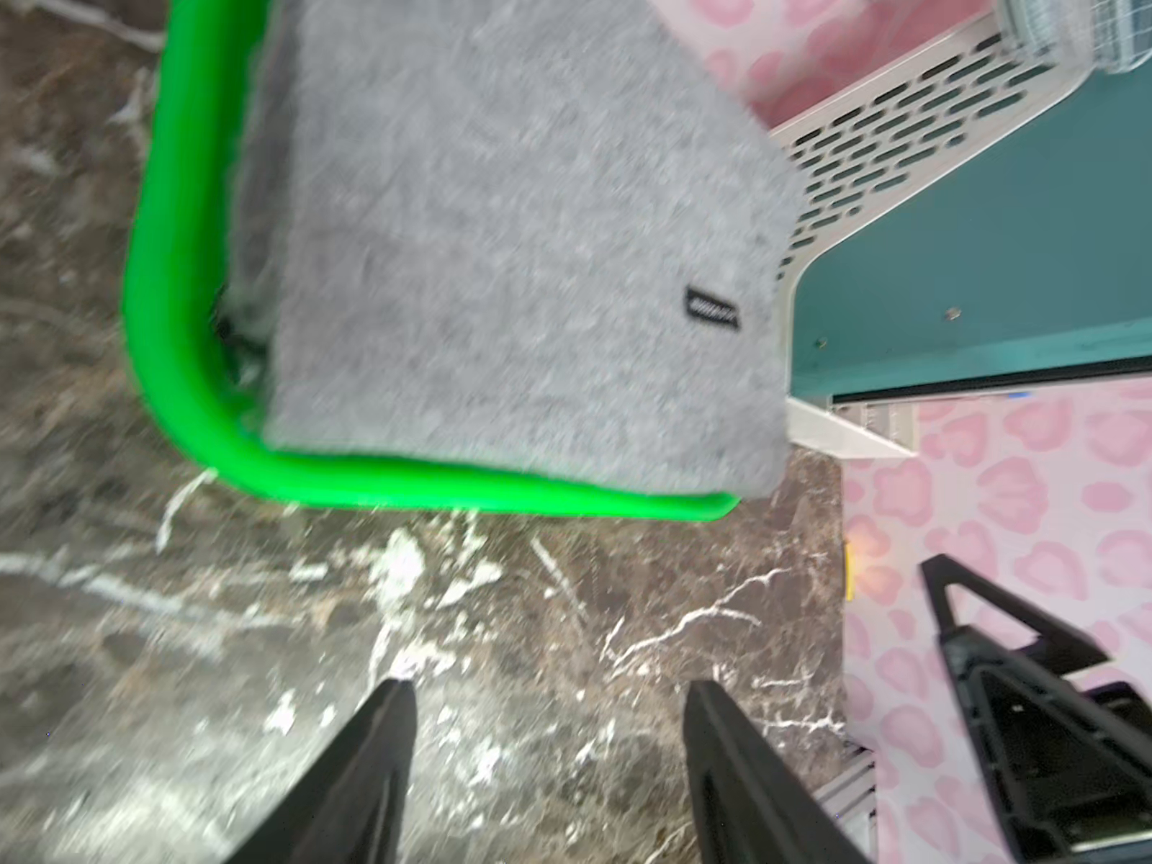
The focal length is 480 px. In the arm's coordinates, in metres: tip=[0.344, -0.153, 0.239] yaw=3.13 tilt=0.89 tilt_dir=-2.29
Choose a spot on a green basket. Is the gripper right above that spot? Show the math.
Green basket: pixel (173, 277)
Going straight down, the gripper lands at: (301, 584)
Offset right in the image ≈ -0.068 m
Offset up in the image ≈ 0.107 m
Image right, in the arm's axes = (cos(yaw), sin(yaw)) = (cos(3.13), sin(3.13)) = (-1.000, 0.012)
Image up, in the arm's axes = (-sin(yaw), cos(yaw)) = (-0.012, -1.000)
Move = offset right × image right + offset up × image up = -0.068 × (-1.000, 0.012) + 0.107 × (-0.012, -1.000) = (0.067, -0.108) m
Target = tip + move = (0.344, -0.153) + (0.067, -0.108) = (0.411, -0.261) m
Distance to move = √(0.067² + (-0.108)²) = 0.127 m
Lined up (within 0.02 m)? 0.127 ≥ 0.02, so no
